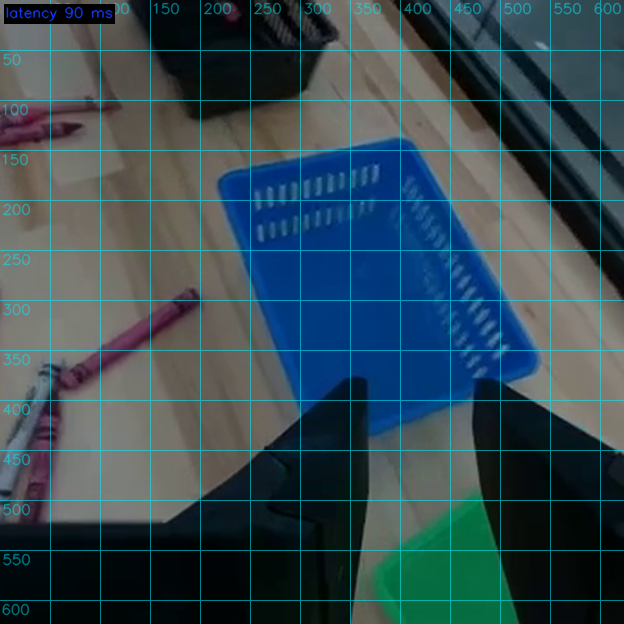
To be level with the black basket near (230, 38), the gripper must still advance 384 mm.
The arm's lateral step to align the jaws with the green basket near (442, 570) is 22 mm right.
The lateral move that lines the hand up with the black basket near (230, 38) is 116 mm left.
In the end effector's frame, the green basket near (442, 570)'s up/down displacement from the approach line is 152 mm down.
